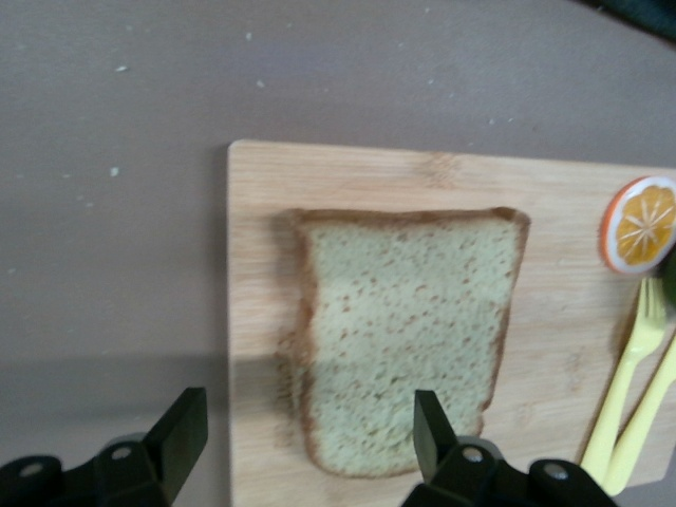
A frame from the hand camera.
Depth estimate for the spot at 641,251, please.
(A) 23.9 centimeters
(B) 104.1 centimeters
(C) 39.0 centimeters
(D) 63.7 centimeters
A
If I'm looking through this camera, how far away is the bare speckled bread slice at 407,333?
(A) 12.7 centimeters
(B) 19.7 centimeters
B
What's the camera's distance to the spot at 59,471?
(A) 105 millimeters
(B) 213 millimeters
A
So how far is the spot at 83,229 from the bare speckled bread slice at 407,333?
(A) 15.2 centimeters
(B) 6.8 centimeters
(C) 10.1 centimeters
A
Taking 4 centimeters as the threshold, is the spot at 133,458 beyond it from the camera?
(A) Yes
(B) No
A
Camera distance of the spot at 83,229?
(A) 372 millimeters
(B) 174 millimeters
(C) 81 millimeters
B
